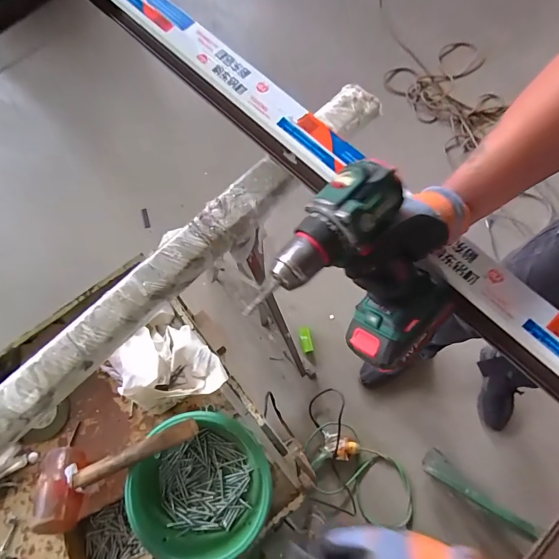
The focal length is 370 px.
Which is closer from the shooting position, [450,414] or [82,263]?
[450,414]

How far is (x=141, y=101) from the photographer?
5.262ft

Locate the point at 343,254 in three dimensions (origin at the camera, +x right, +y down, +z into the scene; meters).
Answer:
(0.057, -0.021, 0.336)

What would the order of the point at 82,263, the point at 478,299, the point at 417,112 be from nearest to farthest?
the point at 478,299 → the point at 417,112 → the point at 82,263

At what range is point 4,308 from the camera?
4.824 feet

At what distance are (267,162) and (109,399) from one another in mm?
507

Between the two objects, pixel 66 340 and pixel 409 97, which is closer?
pixel 66 340

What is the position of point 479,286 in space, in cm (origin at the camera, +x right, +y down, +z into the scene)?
(22.4, 1.0, 42.3)

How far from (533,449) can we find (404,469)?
0.403 metres

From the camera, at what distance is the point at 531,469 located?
1129 mm

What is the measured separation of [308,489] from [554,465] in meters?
0.995

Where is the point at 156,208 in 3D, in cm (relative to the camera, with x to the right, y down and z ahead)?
(-65.5, -37.2, 195.6)

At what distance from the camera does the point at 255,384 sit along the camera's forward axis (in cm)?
119.9

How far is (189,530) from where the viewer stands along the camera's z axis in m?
0.575

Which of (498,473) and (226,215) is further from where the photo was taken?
(498,473)

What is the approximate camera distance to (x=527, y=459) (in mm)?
1145

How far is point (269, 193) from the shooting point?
534 mm

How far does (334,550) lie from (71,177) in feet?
6.514

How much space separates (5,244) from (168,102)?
961mm

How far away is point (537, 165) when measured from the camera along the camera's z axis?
0.393m

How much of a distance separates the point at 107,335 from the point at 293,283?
28.4 centimetres

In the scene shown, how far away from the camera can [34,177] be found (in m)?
1.767

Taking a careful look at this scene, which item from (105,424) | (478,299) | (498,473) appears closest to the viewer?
(478,299)
